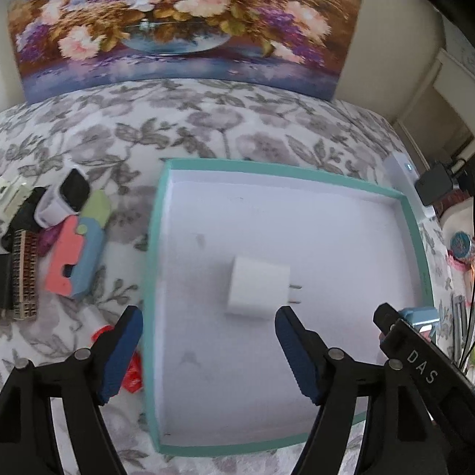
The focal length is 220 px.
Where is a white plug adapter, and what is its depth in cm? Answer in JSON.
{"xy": [258, 287], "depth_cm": 14.9}
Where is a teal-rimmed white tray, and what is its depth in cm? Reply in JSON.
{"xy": [152, 234], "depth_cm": 15.8}
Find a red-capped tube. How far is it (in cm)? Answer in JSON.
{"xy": [133, 376], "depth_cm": 13.3}
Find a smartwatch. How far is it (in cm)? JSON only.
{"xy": [66, 199], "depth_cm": 16.1}
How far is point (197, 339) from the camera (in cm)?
16.1
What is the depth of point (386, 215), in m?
0.215
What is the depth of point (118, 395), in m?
0.142
